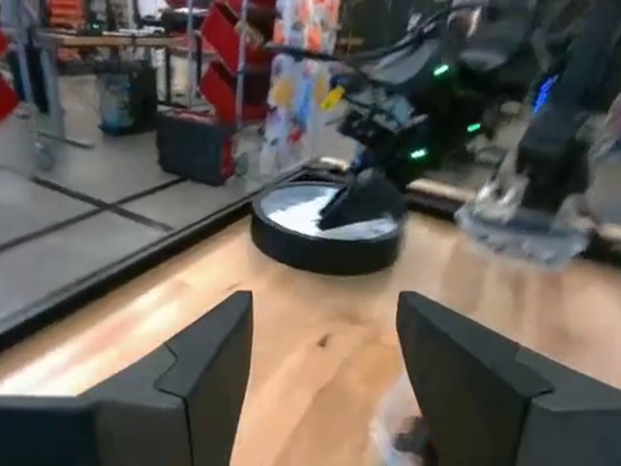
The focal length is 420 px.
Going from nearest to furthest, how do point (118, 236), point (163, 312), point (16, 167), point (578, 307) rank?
point (163, 312) < point (578, 307) < point (118, 236) < point (16, 167)

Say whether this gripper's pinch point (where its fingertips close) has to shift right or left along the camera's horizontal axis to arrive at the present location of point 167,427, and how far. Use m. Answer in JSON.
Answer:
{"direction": "left", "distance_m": 0.021}

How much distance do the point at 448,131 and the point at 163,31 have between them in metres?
3.850

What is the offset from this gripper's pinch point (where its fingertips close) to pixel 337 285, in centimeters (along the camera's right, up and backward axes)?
(2.5, -3.7, -35.3)

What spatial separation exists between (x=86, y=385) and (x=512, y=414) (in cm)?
31.6

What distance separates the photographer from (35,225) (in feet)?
6.789

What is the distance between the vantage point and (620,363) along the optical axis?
0.400m

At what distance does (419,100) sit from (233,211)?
0.955ft

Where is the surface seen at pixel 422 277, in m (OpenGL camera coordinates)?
(0.130, -0.052, -0.499)

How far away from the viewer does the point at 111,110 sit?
3.544m

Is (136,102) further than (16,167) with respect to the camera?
Yes

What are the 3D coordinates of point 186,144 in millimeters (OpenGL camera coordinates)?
(-835, 596, -2779)

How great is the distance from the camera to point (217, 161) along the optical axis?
2712 millimetres

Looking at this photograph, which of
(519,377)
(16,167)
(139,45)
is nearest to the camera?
(519,377)

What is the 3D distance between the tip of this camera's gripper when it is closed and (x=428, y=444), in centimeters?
23.4

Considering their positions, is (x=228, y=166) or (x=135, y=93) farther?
(x=135, y=93)

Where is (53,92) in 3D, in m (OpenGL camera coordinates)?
(-2.087, 1.141, -3.268)

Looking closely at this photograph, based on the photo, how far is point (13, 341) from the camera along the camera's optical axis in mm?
319

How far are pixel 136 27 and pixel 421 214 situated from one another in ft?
12.319

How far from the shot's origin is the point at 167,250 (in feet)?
1.541

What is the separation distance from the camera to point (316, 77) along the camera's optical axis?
3.012 meters

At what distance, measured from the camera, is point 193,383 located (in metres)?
0.059

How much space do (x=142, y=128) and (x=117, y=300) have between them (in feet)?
12.294

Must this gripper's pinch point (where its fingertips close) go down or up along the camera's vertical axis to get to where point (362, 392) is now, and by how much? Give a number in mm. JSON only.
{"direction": "down", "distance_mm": 104}

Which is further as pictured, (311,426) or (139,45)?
(139,45)

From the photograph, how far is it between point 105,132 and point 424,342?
13.711ft

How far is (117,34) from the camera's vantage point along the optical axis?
334.1 cm
